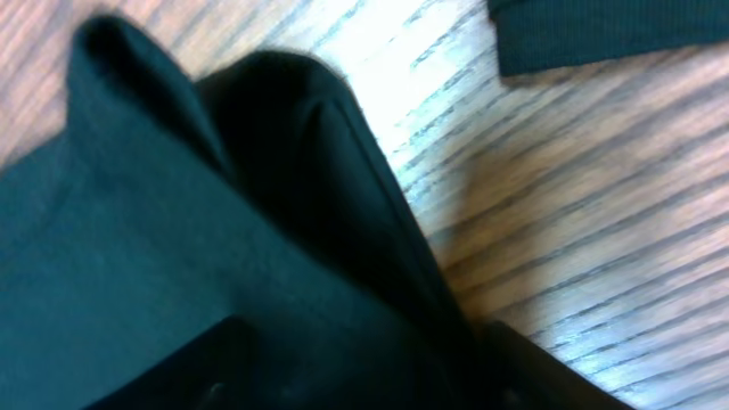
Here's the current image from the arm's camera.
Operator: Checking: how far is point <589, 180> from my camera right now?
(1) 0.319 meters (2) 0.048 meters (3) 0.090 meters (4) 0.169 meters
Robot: (3)
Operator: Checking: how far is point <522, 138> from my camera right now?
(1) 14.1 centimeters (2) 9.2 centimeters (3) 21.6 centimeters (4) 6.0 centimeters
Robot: (2)
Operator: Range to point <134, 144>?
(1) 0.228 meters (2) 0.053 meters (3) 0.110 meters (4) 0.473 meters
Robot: (3)
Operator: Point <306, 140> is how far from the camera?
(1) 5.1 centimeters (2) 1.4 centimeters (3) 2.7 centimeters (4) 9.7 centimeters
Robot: (4)
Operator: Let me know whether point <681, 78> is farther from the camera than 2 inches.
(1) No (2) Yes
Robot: (2)
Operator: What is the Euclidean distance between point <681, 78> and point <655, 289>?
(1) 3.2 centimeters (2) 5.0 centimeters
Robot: (2)
